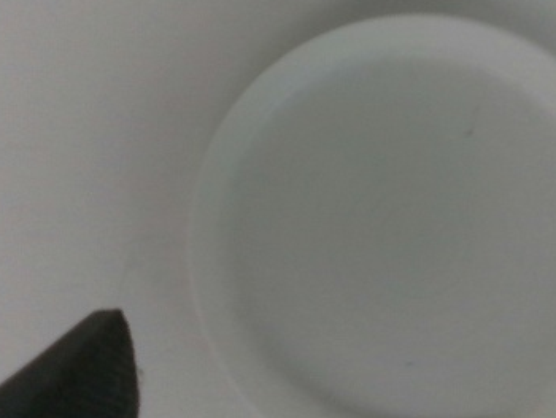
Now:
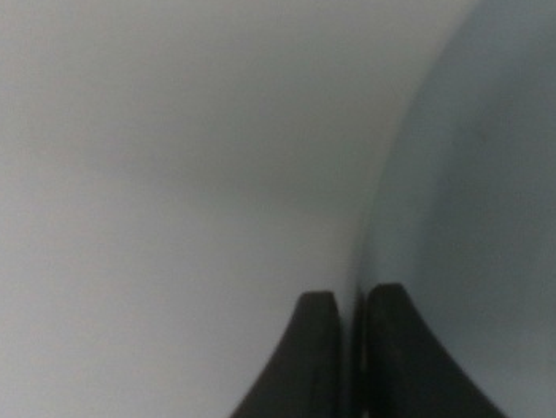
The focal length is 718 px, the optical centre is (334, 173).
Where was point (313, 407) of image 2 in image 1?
on the gripper
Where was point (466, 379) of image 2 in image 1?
on the gripper
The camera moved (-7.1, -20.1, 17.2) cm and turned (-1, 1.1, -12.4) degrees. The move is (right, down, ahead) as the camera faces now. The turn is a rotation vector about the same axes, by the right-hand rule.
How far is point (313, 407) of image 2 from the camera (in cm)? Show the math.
Match in image 1: it moves with the camera, so can't triangulate
Depth by eye ≈ 8.4 cm
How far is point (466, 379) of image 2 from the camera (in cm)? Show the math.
Match in image 1: it moves with the camera, so can't triangulate
Depth by eye ≈ 9.0 cm
